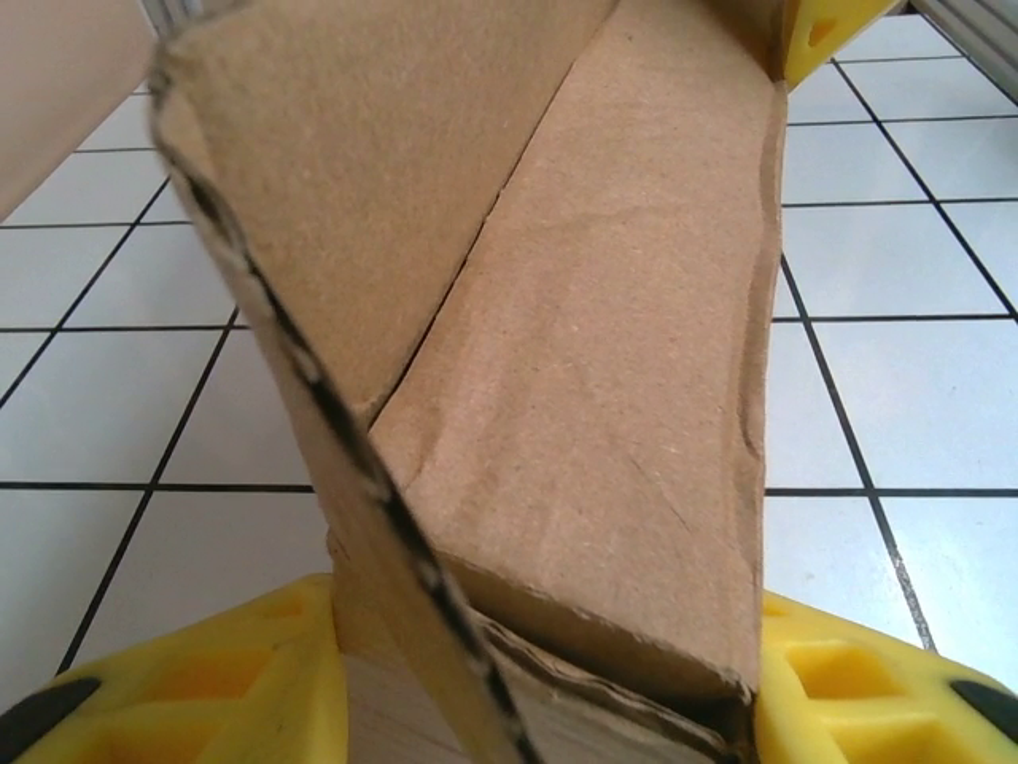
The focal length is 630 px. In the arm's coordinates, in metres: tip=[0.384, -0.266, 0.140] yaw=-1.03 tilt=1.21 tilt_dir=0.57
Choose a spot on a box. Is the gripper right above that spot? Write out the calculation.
Box: at (570, 406)
Where the gripper would land: (515, 614)
Offset right in the image ≈ 0.009 m
Offset up in the image ≈ 0.013 m
Image right, in the arm's axes = (cos(yaw), sin(yaw)) = (cos(-1.03), sin(-1.03)) = (0.515, -0.857)
Image up, in the arm's axes = (-sin(yaw), cos(yaw)) = (0.857, 0.515)
Move = offset right · image right + offset up · image up = 0.009 · (0.515, -0.857) + 0.013 · (0.857, 0.515) = (0.016, -0.001) m
Target = tip + move = (0.384, -0.266) + (0.016, -0.001) = (0.400, -0.267) m
Distance to move = √(0.016² + (-0.001)²) = 0.016 m
Lined up (within 0.02 m)? 0.016 < 0.02, so yes
